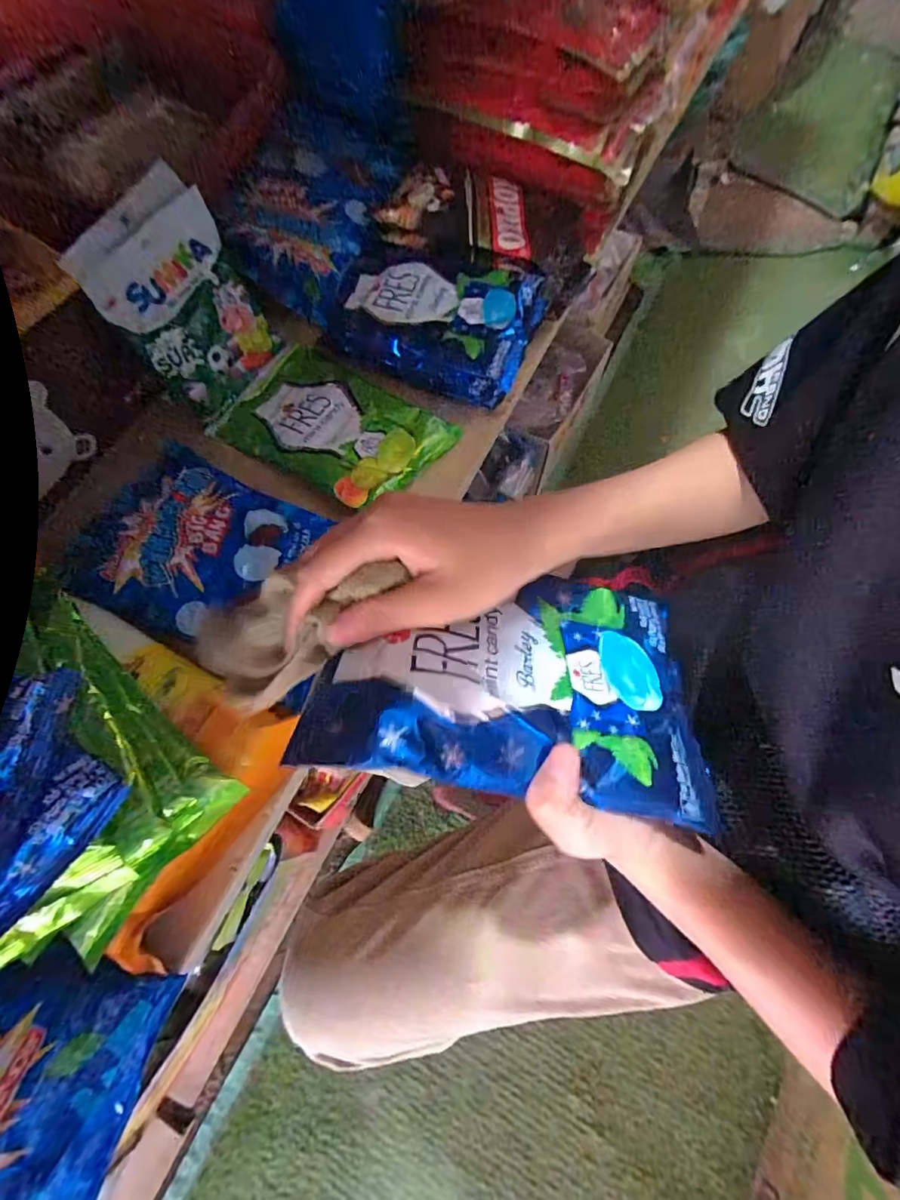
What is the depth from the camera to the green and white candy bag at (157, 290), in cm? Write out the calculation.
Edge pixels: (108, 210), (259, 376)
Physical size parallel to the image plane ≈ 20.6 cm
Apparent size = sqrt((259 - 108)^2 + (376 - 210)^2) = 224 px
Focal length ≈ 500 px
Distance = focal length * physical size / apparent size = 500 * 20.6 / 224 = 46.0 cm
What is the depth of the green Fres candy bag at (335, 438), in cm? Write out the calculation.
Edge pixels: (211, 425), (461, 434)
Physical size parallel to the image plane ≈ 24.9 cm
Apparent size = sqrt((461 - 211)^2 + (434 - 425)^2) = 250 px
Distance = focal length * physical size / apparent size = 500 * 24.9 / 250 = 49.8 cm
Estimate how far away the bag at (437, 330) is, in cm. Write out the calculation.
Edge pixels: (341, 284), (527, 349)
Physical size parallel to the image plane ≈ 20.0 cm
Apparent size = sqrt((527 - 341)^2 + (349 - 284)^2) = 197 px
Distance = focal length * physical size / apparent size = 500 * 20.0 / 197 = 50.8 cm
